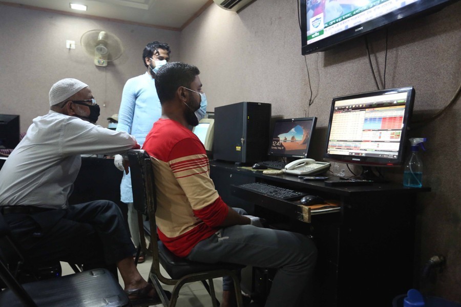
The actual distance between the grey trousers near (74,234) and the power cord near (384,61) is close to 1.81m.
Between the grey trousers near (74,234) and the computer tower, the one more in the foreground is the grey trousers.
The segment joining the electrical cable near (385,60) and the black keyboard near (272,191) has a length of 0.92m.
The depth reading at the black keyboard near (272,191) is 2.29m.
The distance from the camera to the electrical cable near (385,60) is 2.43m.
